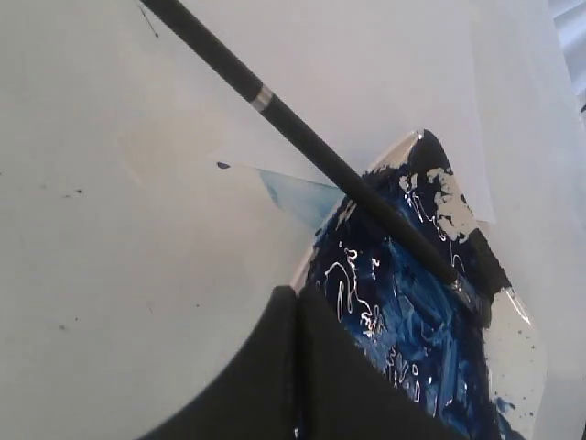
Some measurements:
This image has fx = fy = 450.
Question: Need depth of the spot at [170, 227] from the camera.
a: 32.1 centimetres
b: 17.1 centimetres
c: 4.8 centimetres
d: 9.1 centimetres
Answer: b

Question: Need depth of the spot at [292, 28] from the camera.
a: 48.9 centimetres
b: 11.8 centimetres
c: 24.0 centimetres
d: 99.3 centimetres
Answer: c

Question: Need depth of the spot at [559, 212] from the camera.
a: 51.1 centimetres
b: 19.6 centimetres
c: 31.7 centimetres
Answer: a

